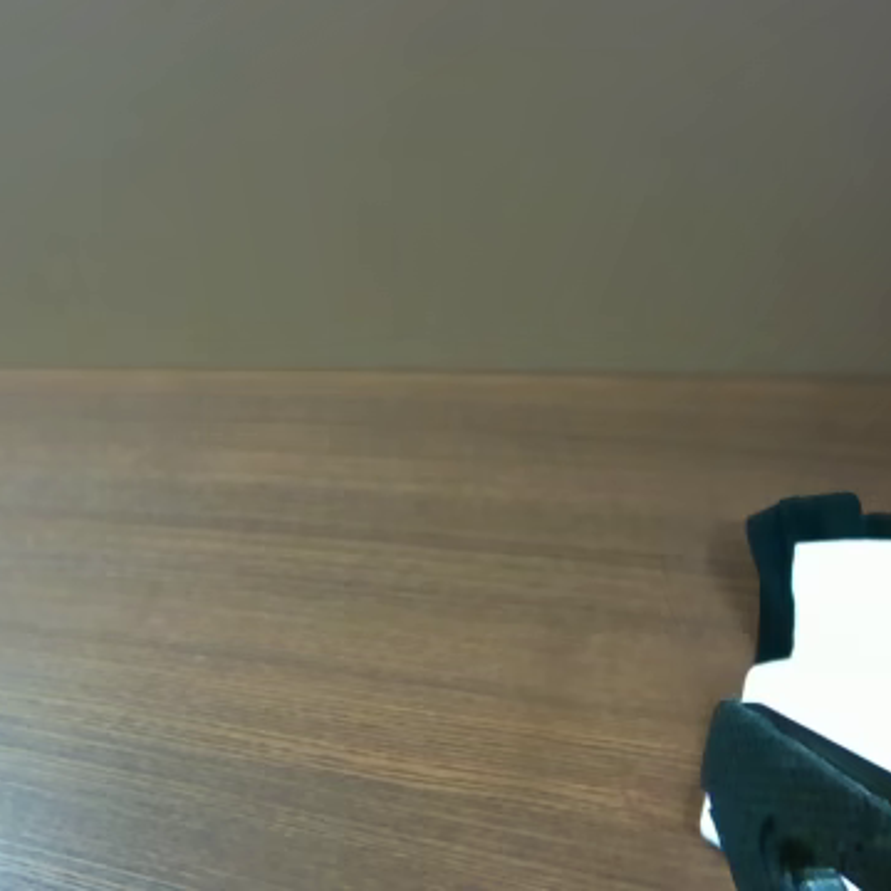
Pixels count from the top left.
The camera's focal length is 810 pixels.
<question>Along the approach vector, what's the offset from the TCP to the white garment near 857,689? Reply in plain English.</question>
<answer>The forward distance from the fingertips along the tool axis to the white garment near 857,689 is 15.0 centimetres.</answer>
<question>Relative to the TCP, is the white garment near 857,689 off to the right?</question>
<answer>yes</answer>
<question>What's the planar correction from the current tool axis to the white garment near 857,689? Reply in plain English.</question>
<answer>Aligning the claw with the white garment near 857,689 in the gripper's frame takes 18.4 centimetres to the right and 12.5 centimetres down.</answer>
